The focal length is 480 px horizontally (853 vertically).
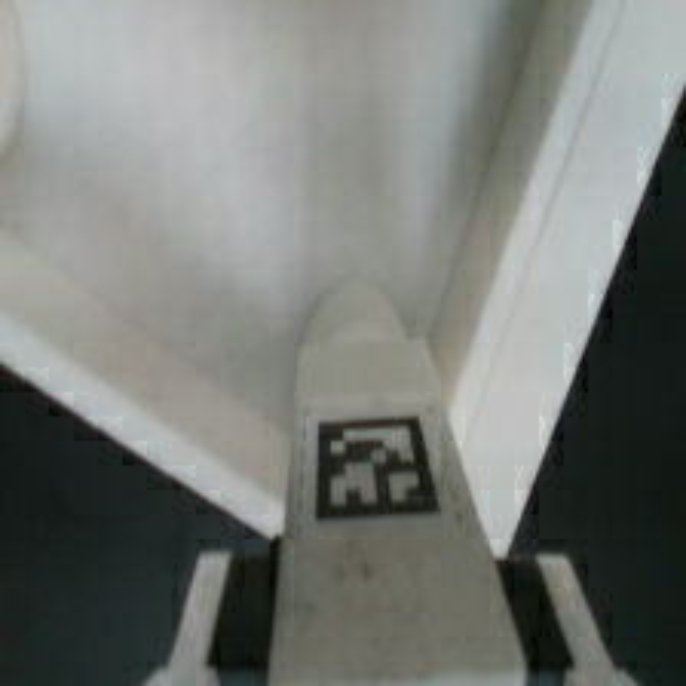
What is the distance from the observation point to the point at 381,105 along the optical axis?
5.36 inches

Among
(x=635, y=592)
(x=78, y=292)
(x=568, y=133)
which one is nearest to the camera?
(x=568, y=133)

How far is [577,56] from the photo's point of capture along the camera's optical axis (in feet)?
0.372

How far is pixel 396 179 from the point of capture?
5.52 inches

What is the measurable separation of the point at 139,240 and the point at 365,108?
0.067 meters

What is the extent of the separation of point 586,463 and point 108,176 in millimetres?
158

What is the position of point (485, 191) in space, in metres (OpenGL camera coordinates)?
(0.039, 0.023, -0.138)

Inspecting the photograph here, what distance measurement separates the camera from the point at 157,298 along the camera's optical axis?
0.140 metres

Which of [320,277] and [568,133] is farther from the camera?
[320,277]

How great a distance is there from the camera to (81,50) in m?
0.126

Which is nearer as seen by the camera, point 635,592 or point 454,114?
point 454,114

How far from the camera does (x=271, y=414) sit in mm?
150

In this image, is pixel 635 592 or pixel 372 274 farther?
pixel 635 592

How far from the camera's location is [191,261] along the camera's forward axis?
13.9 centimetres

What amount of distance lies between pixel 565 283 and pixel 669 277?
58 mm

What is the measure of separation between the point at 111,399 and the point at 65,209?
37 mm

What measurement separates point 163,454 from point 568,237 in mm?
105

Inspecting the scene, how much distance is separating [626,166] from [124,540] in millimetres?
156

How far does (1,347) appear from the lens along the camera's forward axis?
0.114 meters

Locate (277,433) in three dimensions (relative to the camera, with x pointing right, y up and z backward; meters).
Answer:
(-0.022, -0.017, -0.149)

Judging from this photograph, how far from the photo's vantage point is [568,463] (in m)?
0.164

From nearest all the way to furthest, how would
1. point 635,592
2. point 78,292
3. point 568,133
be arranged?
point 568,133
point 78,292
point 635,592

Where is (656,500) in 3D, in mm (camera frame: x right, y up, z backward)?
(109, -32, -171)
